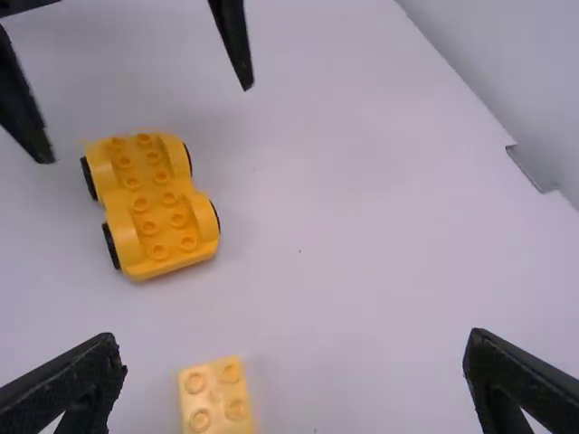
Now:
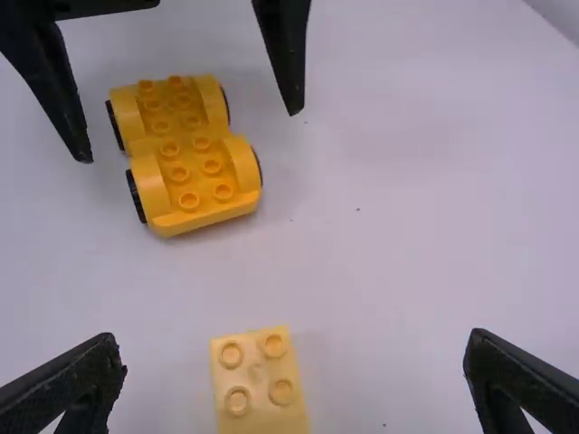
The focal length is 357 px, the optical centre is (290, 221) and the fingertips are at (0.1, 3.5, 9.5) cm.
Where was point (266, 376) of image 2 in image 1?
[223, 398]
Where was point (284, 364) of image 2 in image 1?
[238, 388]
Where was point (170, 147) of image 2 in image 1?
[141, 202]
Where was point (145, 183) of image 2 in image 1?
[120, 235]
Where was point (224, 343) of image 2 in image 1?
[190, 374]
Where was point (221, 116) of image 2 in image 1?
[185, 172]
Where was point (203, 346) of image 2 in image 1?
[169, 375]
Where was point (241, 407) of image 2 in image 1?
[203, 424]
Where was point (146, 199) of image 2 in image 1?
[121, 249]
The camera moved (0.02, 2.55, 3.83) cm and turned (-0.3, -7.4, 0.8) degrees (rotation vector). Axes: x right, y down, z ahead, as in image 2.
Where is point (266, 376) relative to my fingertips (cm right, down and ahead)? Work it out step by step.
Same point in image 1: (223, 398)
Lens distortion: small
Corrected for the turn = (223, 398) rotated by (0.3, 7.4, -0.8) degrees = (272, 394)
Parallax in y = 394 - 376 = 18 px
Pixels from centre = 394 - 221 = 173 px
Depth = (focal length · move down - pixels from centre · move ahead) / parallax = (357 · 2.55 - 173 · 3.83) / 18 = (910.35 - 662.59) / 18 = 247.76 / 18 = 13.8 cm
Right of the camera = (x - centre x) · depth / focal length = (266 - 290) · 13.8 / 357 = -0.9 cm
Down from the camera = (y - centre y) · depth / focal length = (376 - 221) · 13.8 / 357 = 6.0 cm
Offset = (right, down, depth) - fingertips = (-0.9, 6.0, 13.8) - (0.1, 3.5, 9.5) = (-1.0, 2.5, 4.3) cm
Between the fingers? no
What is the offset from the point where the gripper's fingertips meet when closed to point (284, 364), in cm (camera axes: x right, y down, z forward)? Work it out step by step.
Same point in image 1: (238, 388)
Lens distortion: small
Corrected for the turn = (238, 388) rotated by (0.3, 7.4, -0.8) degrees = (287, 384)
Parallax in y = 384 - 364 = 20 px
Pixels from centre = 384 - 221 = 163 px
Depth = (focal length · move down - pixels from centre · move ahead) / parallax = (357 · 2.55 - 163 · 3.83) / 20 = (910.35 - 624.29) / 20 = 286.06 / 20 = 14.3 cm
Right of the camera = (x - centre x) · depth / focal length = (284 - 290) · 14.3 / 357 = -0.2 cm
Down from the camera = (y - centre y) · depth / focal length = (364 - 221) · 14.3 / 357 = 5.7 cm
Offset = (right, down, depth) - fingertips = (-0.2, 5.7, 14.3) - (0.1, 3.5, 9.5) = (-0.3, 2.2, 4.8) cm
Between the fingers? no
